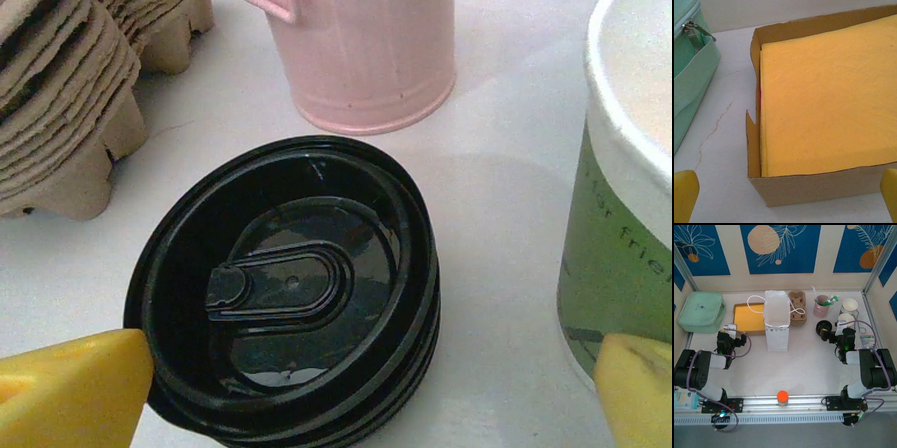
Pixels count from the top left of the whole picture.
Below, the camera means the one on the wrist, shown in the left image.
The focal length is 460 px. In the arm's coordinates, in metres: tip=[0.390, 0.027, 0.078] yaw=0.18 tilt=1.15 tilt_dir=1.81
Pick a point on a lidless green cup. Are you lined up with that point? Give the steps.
Lidless green cup: pixel (648, 203)
Spot straight below the gripper: (383, 379)
Offset right in the image ≈ 0.045 m
Offset up in the image ≈ 0.009 m
Image right, in the arm's axes = (cos(yaw), sin(yaw)) = (cos(0.18), sin(0.18)) = (0.984, 0.179)
Image up, in the arm's axes = (-sin(yaw), cos(yaw)) = (-0.179, 0.984)
Move = offset right × image right + offset up × image up = 0.045 × (0.984, 0.179) + 0.009 × (-0.179, 0.984) = (0.043, 0.017) m
New position = tip + move = (0.390, 0.027) + (0.043, 0.017) = (0.433, 0.044) m
Length of the move = √(0.043² + 0.017²) = 0.046 m
Lined up (within 0.02 m)? 0.046 ≥ 0.02, so no
